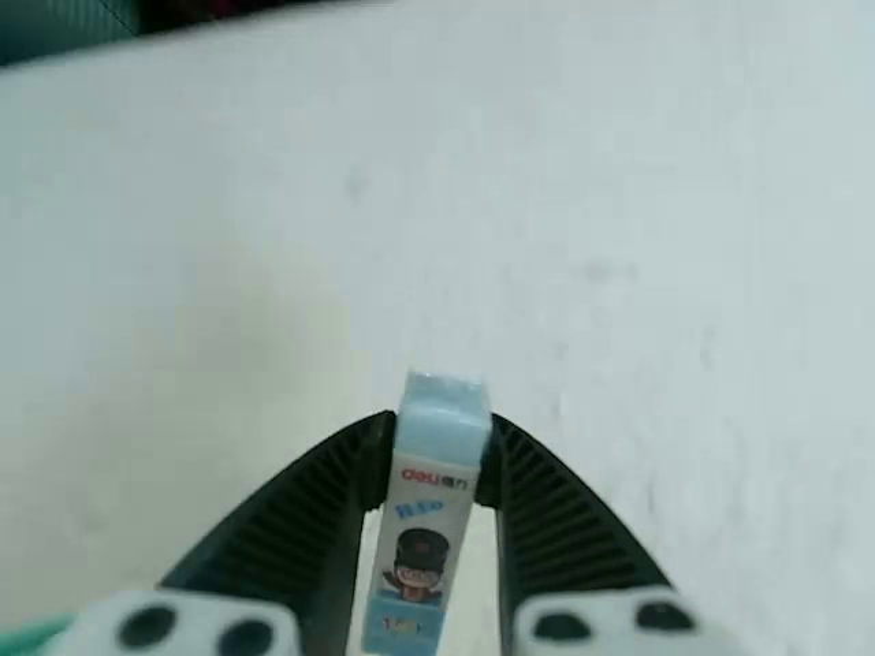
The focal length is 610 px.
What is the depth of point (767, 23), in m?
0.289
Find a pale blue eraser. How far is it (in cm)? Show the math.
Pixel: (435, 513)
Endpoints: (384, 511), (466, 524)
Size in pixels = sqrt((466 - 384)**2 + (524 - 511)**2) = 83 px
Physical size ~ 1.7 cm
Depth = focal length * physical size / size in pixels = 610 * 1.7 / 83 = 12.5 cm
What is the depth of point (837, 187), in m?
0.282
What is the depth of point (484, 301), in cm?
30.3
